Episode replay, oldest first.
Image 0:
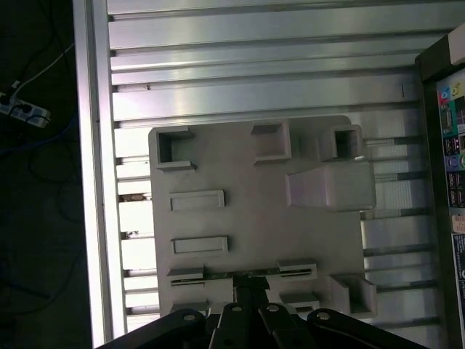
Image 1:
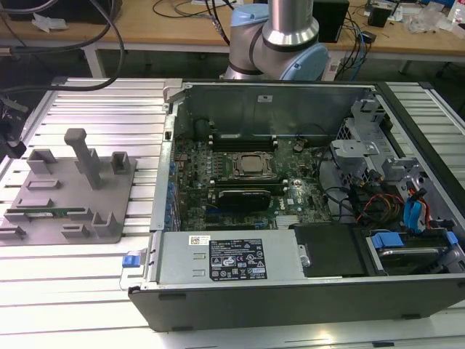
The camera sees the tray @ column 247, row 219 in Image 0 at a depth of 301 millimeters.
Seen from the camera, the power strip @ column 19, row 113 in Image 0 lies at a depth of 1104 millimeters.
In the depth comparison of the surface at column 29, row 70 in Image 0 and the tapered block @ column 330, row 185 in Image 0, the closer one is the tapered block @ column 330, row 185 in Image 0.
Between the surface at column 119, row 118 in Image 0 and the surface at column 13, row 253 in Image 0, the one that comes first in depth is the surface at column 119, row 118 in Image 0.
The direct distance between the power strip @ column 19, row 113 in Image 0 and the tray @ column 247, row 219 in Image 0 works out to 1197 millimeters.
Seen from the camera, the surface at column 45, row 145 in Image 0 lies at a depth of 1119 millimeters.
